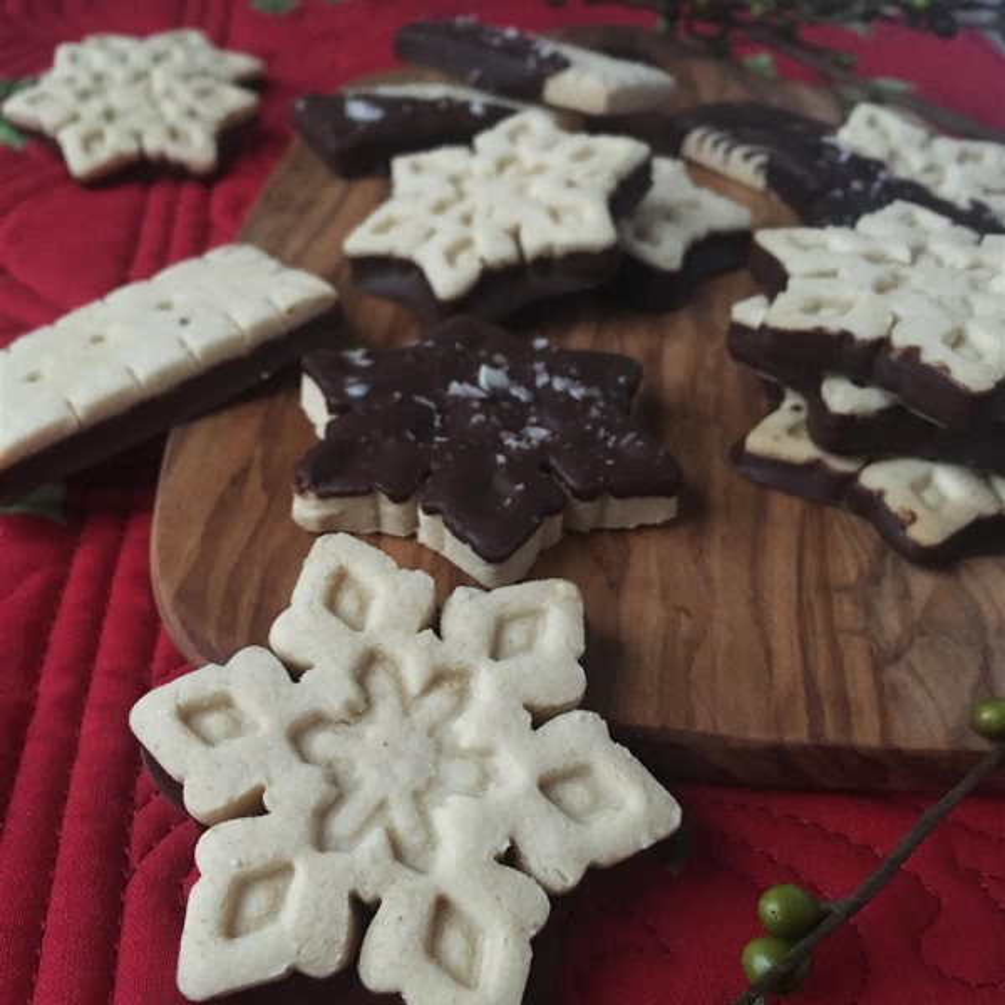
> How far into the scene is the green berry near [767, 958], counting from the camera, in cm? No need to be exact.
The camera is 21 centimeters from the green berry near [767, 958].
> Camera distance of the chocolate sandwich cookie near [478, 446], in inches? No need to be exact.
The depth is 10 inches.
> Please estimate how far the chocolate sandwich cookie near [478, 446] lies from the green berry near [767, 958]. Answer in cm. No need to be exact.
9 centimeters or so.
